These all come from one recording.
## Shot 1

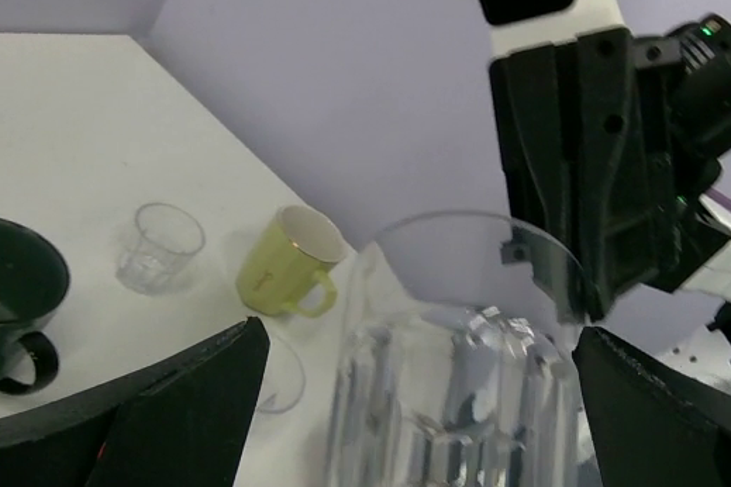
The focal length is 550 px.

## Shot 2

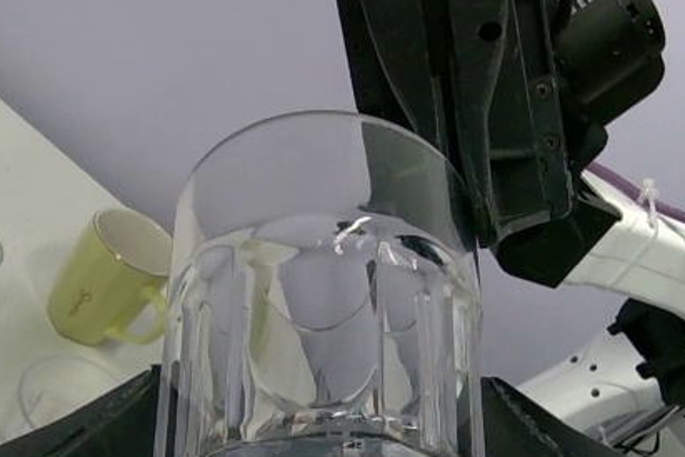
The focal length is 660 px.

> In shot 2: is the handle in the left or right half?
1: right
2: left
2
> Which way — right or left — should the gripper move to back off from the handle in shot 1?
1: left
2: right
2
